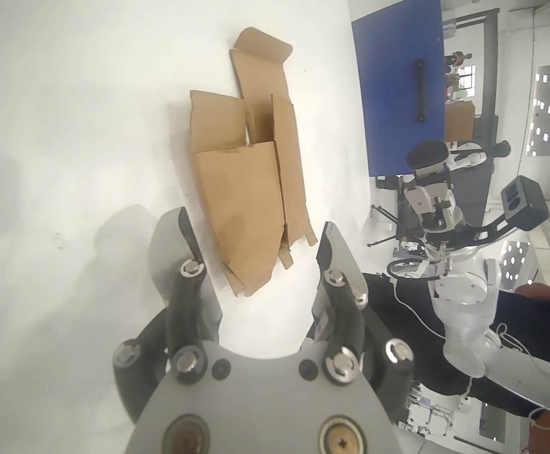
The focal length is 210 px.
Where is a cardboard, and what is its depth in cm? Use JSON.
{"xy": [459, 112], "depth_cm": 46.1}
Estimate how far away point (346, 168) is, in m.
0.389
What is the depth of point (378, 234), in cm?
336.1
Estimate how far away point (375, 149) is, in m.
0.563
